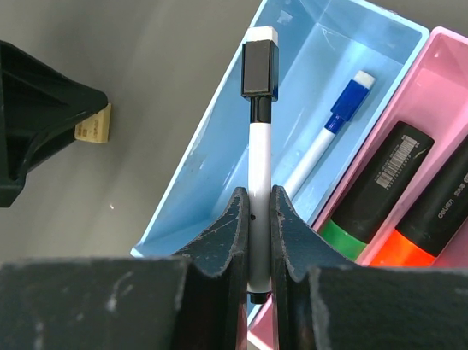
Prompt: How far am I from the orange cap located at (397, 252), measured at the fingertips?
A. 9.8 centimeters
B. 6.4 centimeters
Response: A.

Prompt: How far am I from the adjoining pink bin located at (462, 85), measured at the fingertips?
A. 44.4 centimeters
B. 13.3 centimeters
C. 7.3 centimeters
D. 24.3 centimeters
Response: B.

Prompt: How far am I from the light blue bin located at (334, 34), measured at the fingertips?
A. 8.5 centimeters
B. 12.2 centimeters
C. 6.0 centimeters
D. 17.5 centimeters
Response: B.

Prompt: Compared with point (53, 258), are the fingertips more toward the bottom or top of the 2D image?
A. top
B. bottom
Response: A.

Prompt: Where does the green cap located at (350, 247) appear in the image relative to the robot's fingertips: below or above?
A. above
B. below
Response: B.

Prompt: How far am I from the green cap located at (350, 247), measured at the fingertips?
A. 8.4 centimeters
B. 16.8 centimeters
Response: A.

